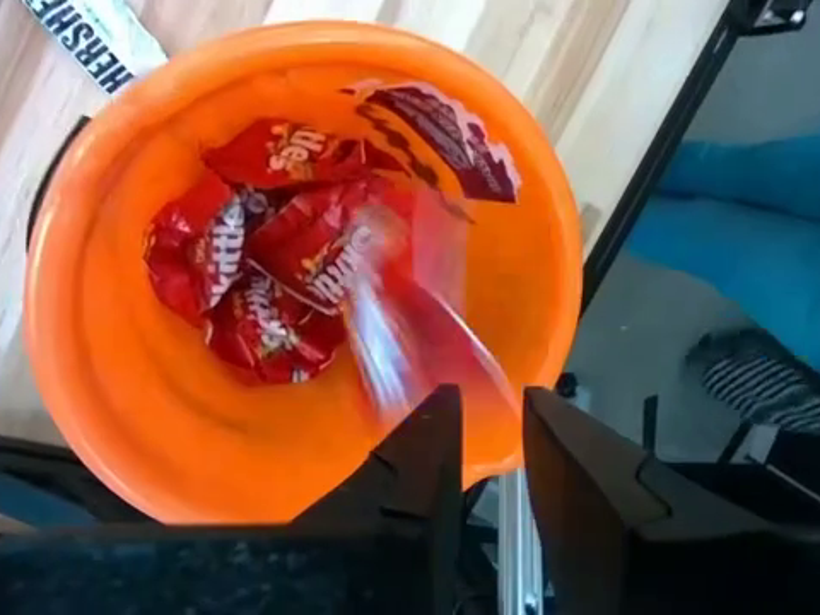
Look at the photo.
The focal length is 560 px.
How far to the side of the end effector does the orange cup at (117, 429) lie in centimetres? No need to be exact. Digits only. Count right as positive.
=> -11
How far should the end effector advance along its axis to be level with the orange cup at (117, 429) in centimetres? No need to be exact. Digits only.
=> 4
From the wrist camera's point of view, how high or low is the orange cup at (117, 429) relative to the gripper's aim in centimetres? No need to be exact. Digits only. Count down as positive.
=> 3
